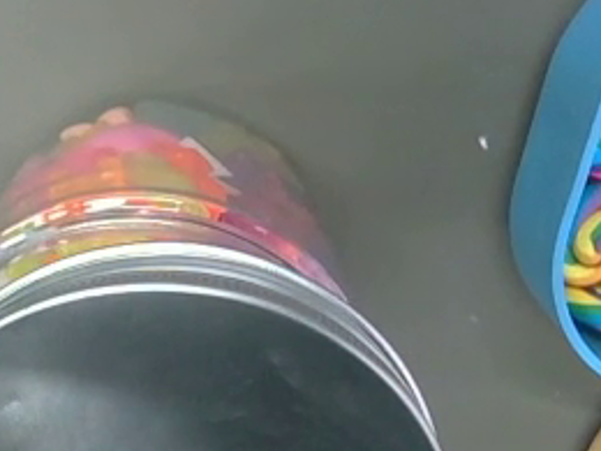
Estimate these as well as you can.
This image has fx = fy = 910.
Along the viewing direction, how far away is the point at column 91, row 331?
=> Its depth is about 4.4 in.
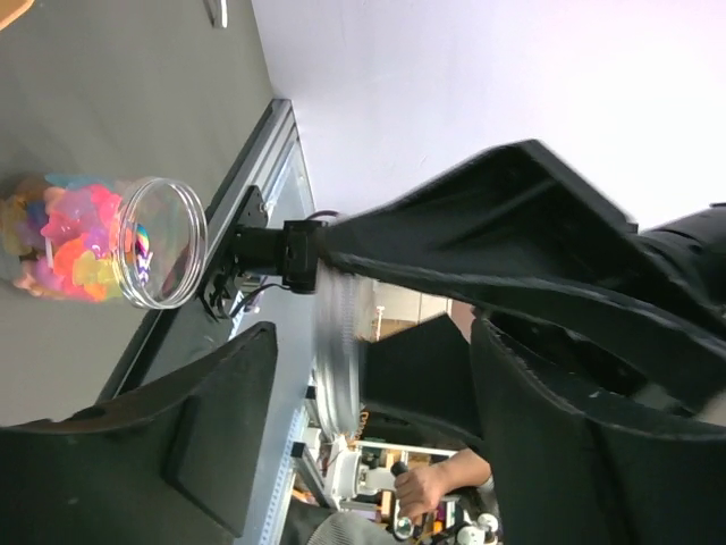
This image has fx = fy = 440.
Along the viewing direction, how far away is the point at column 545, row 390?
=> Its depth is about 3.4 in.
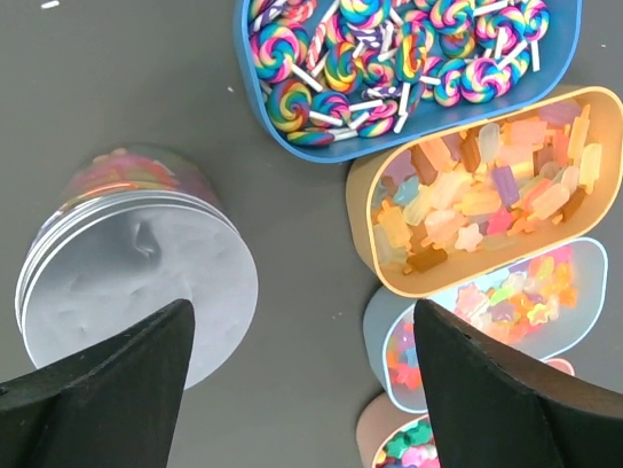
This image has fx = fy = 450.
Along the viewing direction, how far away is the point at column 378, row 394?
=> Its depth is about 14.3 in.
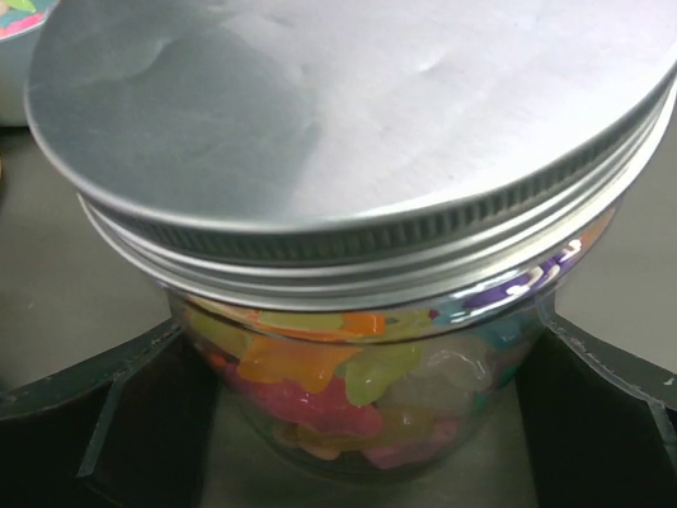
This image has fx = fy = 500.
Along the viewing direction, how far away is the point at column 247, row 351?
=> Its depth is about 3.1 in.
